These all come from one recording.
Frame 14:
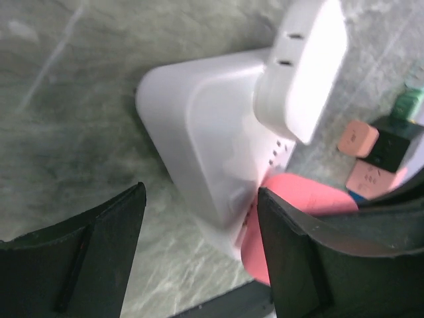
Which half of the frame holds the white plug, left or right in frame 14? Right
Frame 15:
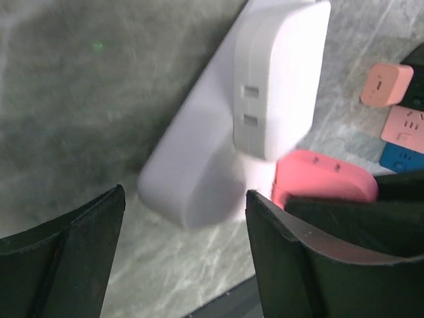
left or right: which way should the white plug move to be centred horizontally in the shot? Left
